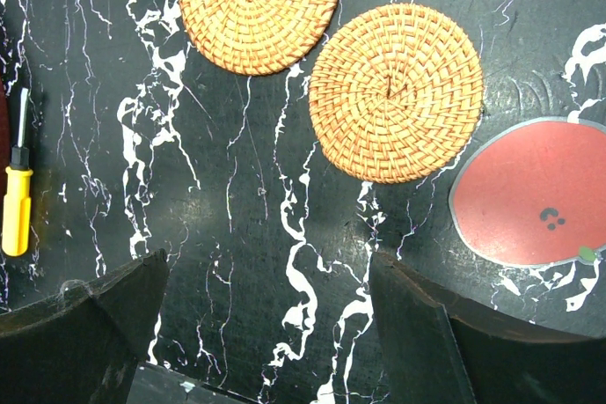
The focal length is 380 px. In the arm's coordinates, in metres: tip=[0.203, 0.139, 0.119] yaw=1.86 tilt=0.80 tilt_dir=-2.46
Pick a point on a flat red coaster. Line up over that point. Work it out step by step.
Flat red coaster: at (546, 193)
Going straight down, the gripper lands at: (331, 219)
Gap right in the picture ≈ 0.119 m
Gap up in the picture ≈ 0.020 m
Picture right, in the arm's axes = (cos(yaw), sin(yaw)) = (cos(1.86), sin(1.86)) = (-0.285, 0.958)
Picture up, in the arm's axes = (-sin(yaw), cos(yaw)) = (-0.958, -0.285)
Move = gap right × picture right + gap up × picture up = 0.119 × (-0.285, 0.958) + 0.020 × (-0.958, -0.285) = (-0.053, 0.108) m
New position = tip + move = (0.203, 0.139) + (-0.053, 0.108) = (0.150, 0.247) m
Length of the move = √((-0.053)² + 0.108²) = 0.120 m
Lined up to begin with (within 0.02 m)? 0.120 ≥ 0.02, so no
